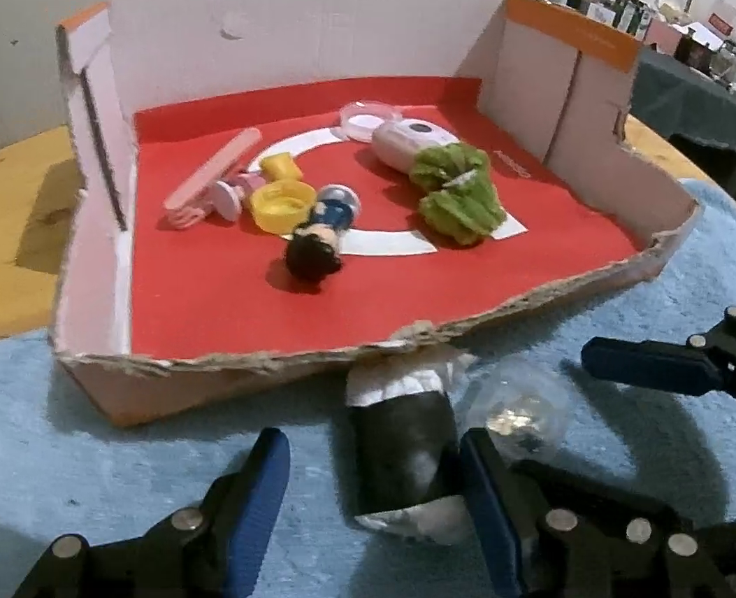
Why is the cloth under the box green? The cloth isn't green; it is blue.
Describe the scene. A cut-open cardboard box with a red floor sits on a blue cloth, holding several small items such as a figurine and a green scrunchie. Dark gripper fingers reach in from the bottom and right edges. A black-and-white roll-like object and a small clear container lie on the cloth in front of the box.
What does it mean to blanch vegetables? Boil them briefly, then cool them in ice water.
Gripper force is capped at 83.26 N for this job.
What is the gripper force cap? 83.26 N
When you look at this picture and think about how far things are from the camera, which would you say is nearer, pixel (491, 431) or pixel (212, 230)? pixel (491, 431)
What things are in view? A cardboard box, a small figurine, a green scrunchie, a yellow ring-shaped item, a pink stick, a white rounded object, a black-and-white roll, a clear container and dark gripper fingers.
Need the closer of pixel (269, 458) and pixel (395, 105) to the camera. pixel (269, 458)
What's the camera depth reading for the black roll @ (401, 453)? 4.6 inches
